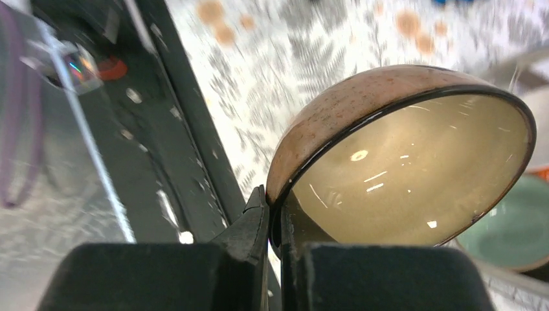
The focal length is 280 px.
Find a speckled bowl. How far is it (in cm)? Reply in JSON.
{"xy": [403, 155], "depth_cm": 17.5}
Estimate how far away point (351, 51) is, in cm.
42.2
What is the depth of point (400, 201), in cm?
18.2
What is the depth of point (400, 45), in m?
0.430
